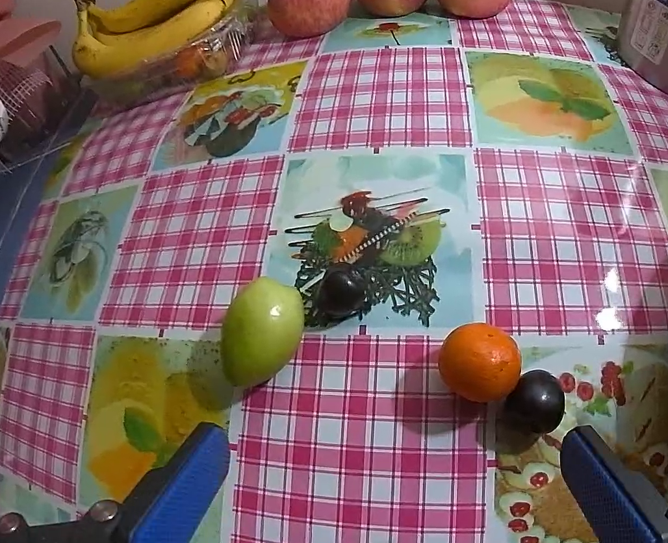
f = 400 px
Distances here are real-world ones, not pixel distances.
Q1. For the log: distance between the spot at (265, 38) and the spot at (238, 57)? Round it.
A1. Around 5 centimetres

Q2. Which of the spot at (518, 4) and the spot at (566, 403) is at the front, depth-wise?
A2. The spot at (566, 403)

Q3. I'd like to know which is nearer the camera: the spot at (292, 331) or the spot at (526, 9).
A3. The spot at (292, 331)

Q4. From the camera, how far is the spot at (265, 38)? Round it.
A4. Around 37 centimetres

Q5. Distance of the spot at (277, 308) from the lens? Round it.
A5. Around 18 centimetres

